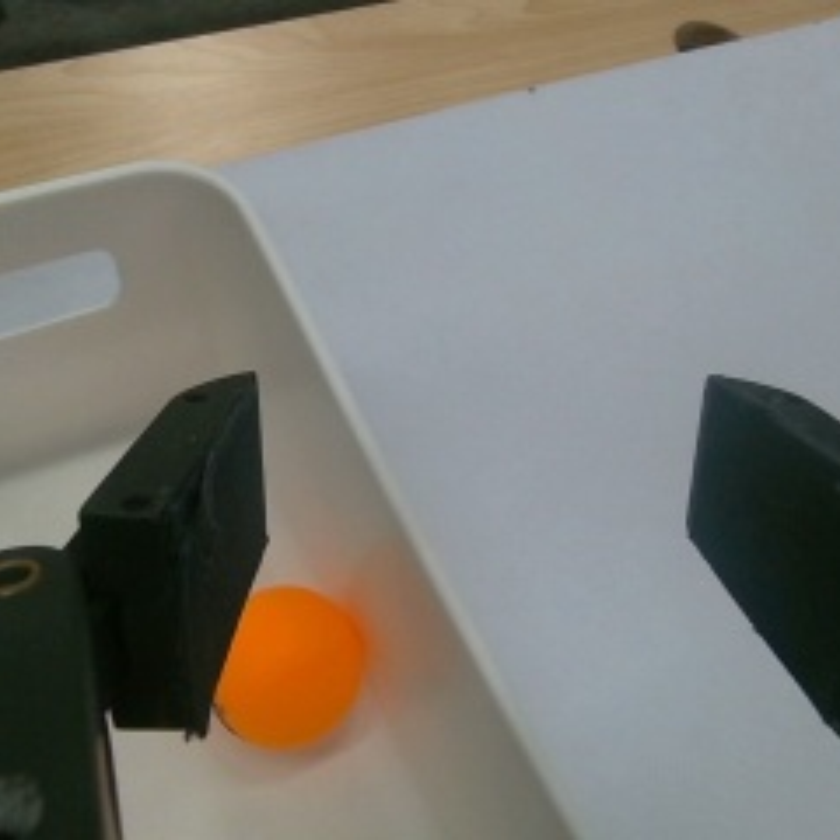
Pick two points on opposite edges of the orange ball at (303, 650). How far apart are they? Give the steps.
Actual span ≈ 4.3 cm
Endpoints: (269, 747), (324, 592)
Span in the image = sqrt((324 - 269)^2 + (747 - 592)^2) = 164 px
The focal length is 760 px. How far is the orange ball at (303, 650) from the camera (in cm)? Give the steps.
Depth = focal length * actual span / span in the image = 760 * 4.3 / 164 = 19.9 cm
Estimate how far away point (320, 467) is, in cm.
18.3
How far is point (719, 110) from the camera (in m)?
0.38
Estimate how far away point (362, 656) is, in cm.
21.0
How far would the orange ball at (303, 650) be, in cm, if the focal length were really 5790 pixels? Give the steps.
Depth = focal length * actual span / span in the image = 5790 * 4.3 / 164 = 151.8 cm
